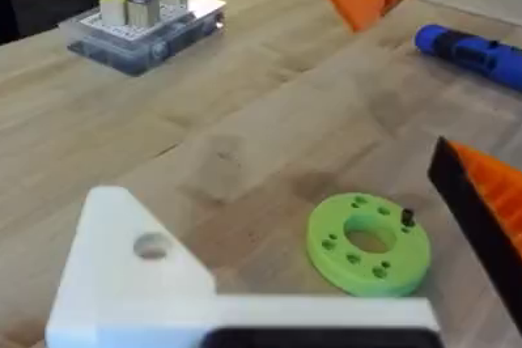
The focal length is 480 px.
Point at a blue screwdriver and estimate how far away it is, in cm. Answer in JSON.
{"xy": [512, 66], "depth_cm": 54.1}
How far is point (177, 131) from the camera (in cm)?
47.5
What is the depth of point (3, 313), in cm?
31.2
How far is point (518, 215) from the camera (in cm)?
12.7
